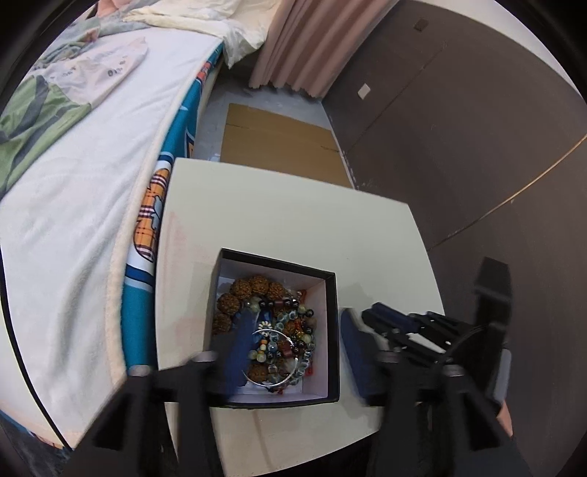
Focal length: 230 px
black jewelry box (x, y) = (332, 330)
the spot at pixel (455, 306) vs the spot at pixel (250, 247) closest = spot at pixel (250, 247)
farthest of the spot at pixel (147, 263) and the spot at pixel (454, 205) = spot at pixel (454, 205)
